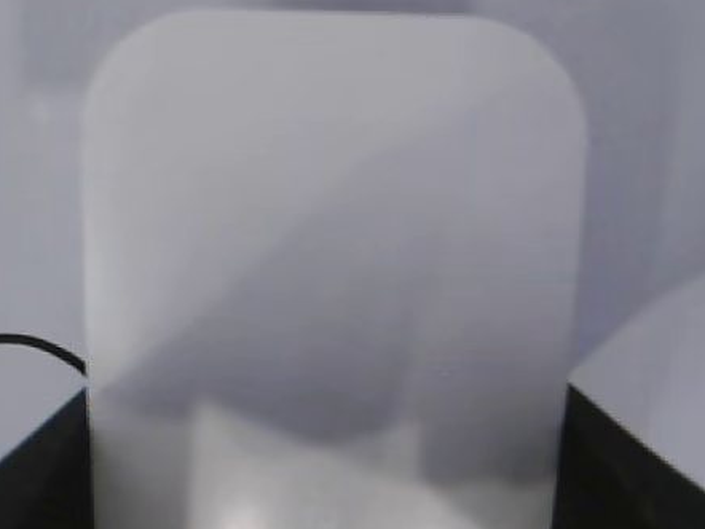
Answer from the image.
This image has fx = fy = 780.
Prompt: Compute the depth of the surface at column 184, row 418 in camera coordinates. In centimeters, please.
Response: From the lens, the surface at column 184, row 418 is about 10.2 cm away.

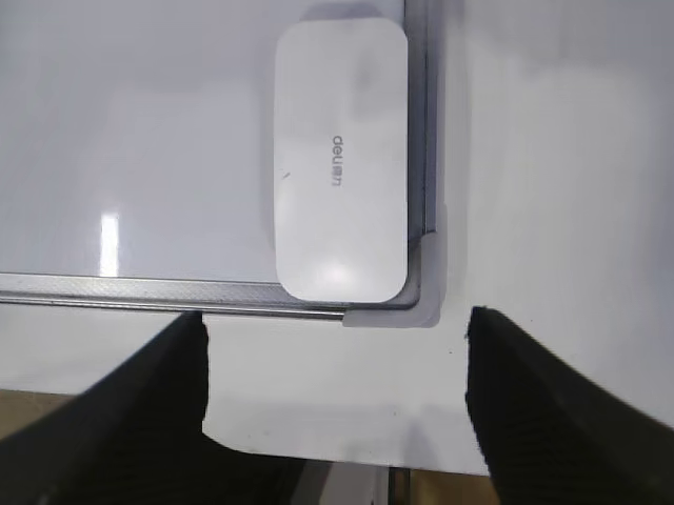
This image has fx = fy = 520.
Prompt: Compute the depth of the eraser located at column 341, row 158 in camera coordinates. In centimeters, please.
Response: From the lens, the eraser located at column 341, row 158 is about 23.7 cm away.

